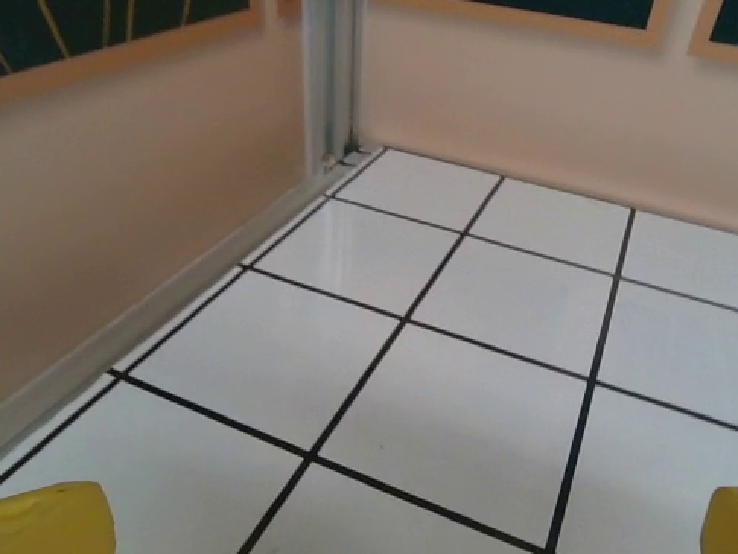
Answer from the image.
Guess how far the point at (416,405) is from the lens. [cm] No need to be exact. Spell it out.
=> Twenty-seven centimetres
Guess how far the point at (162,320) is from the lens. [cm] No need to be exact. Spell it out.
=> Thirty-three centimetres
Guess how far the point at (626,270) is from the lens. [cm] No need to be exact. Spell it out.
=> Thirty-seven centimetres
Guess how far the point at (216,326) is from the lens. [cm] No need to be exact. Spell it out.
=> Thirty-one centimetres
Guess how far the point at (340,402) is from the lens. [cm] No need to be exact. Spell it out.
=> Twenty-seven centimetres
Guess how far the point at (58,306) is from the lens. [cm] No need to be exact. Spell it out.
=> Thirty-two centimetres
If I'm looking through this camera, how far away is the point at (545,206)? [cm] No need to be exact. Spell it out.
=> Forty-three centimetres
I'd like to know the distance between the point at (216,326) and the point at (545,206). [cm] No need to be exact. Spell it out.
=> Twenty-five centimetres
